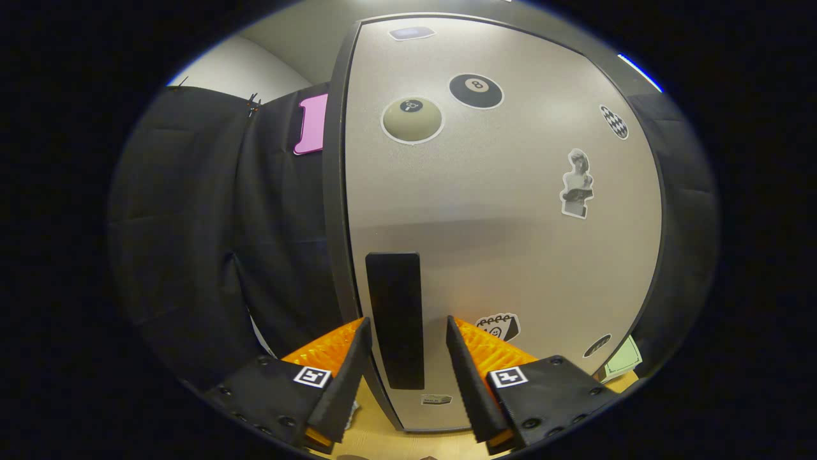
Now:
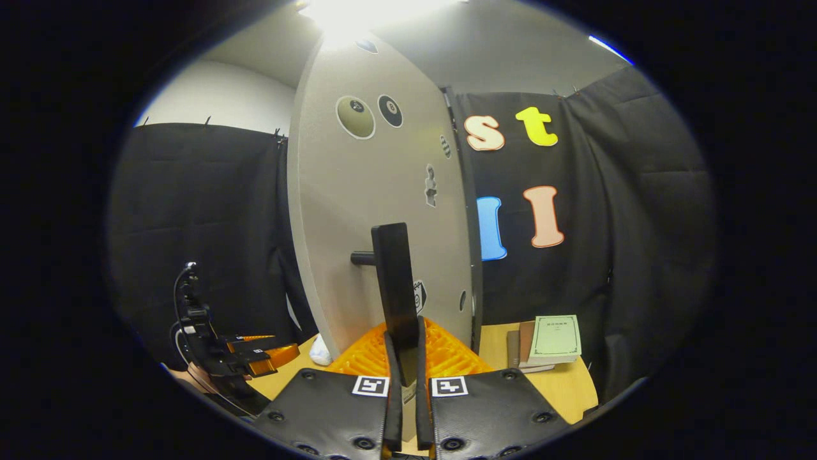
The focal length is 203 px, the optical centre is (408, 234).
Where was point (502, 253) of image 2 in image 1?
hidden
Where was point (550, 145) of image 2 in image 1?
hidden
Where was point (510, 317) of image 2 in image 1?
hidden
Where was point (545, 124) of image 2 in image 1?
hidden
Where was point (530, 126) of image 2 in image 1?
hidden
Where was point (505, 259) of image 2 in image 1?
hidden
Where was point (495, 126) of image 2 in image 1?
hidden
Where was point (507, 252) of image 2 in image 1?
hidden
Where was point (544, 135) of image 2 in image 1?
hidden
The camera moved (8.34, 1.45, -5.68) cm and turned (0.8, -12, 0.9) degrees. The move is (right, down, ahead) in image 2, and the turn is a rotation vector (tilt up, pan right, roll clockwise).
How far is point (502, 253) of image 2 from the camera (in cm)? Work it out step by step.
Match in image 1: hidden, so can't triangulate
Depth ≈ 84.0 cm
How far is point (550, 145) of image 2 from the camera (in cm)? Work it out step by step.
Match in image 1: hidden, so can't triangulate
Depth ≈ 74.6 cm
